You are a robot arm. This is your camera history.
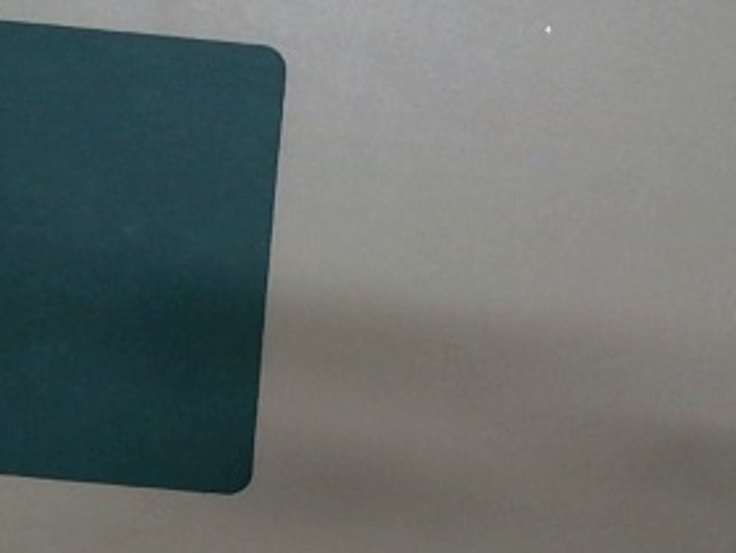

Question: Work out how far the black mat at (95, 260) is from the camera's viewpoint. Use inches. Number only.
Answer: 18.0

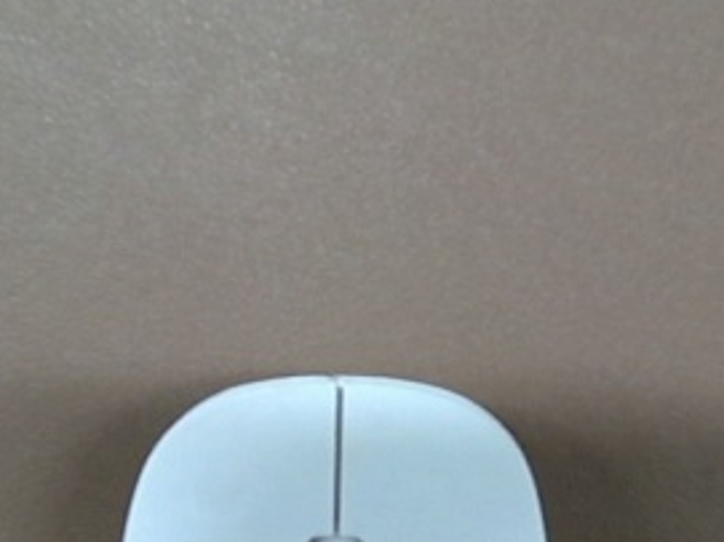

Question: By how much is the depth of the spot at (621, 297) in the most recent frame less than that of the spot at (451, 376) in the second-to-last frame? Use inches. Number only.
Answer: 12.8

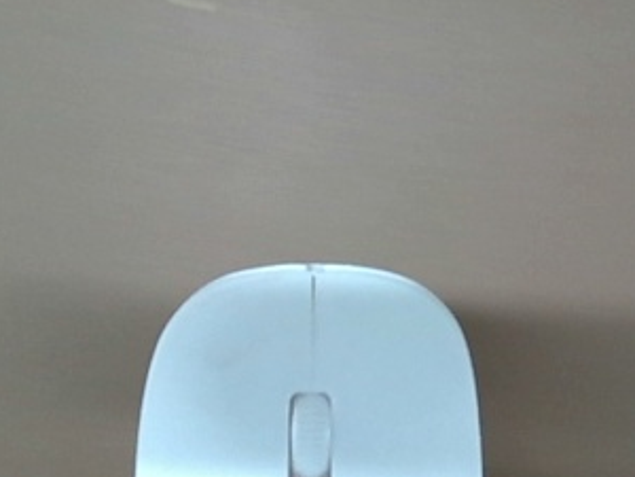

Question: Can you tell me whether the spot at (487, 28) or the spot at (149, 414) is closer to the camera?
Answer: spot at (149, 414)

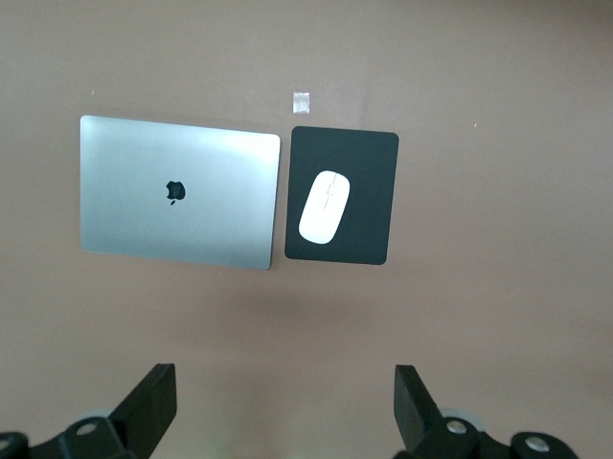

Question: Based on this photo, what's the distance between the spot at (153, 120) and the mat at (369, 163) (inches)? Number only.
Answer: 13.1

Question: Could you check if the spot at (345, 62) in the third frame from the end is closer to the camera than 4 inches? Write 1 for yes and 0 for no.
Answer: 0

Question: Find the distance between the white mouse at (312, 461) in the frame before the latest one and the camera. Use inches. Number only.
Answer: 5.4

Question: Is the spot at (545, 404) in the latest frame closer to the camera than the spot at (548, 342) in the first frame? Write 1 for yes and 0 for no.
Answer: 0

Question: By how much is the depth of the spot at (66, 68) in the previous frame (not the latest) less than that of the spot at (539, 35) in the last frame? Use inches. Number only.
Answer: 12.3

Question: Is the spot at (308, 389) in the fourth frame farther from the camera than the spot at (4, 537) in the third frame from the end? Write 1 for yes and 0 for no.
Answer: 1

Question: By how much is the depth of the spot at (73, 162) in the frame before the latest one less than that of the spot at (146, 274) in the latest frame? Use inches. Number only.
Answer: 15.0

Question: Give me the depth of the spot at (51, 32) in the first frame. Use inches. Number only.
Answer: 17.3

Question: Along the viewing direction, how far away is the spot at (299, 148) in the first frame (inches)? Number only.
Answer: 17.9

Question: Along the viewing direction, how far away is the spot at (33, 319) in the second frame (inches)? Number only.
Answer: 5.8

